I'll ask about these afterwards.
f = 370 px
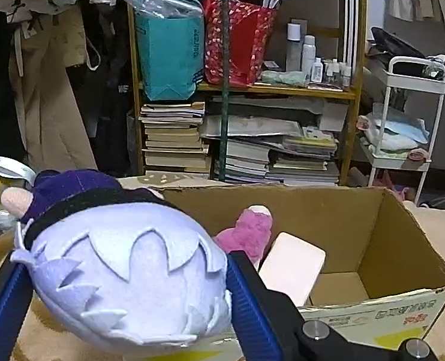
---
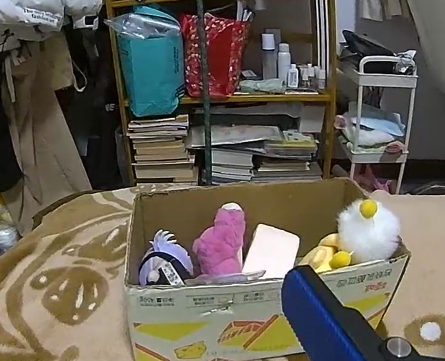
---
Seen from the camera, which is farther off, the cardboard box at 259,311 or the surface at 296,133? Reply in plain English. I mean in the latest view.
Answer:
The surface at 296,133 is the farther one.
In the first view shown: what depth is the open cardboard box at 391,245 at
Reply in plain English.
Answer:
Maybe 33.8 centimetres.
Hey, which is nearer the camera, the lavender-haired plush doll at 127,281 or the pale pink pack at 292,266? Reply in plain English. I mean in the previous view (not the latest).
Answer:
The closer one is the lavender-haired plush doll.
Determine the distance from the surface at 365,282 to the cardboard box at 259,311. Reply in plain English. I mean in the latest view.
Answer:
Just about 9.6 centimetres.
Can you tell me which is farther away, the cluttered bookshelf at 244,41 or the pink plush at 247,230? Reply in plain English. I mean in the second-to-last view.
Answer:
The cluttered bookshelf is the more distant one.
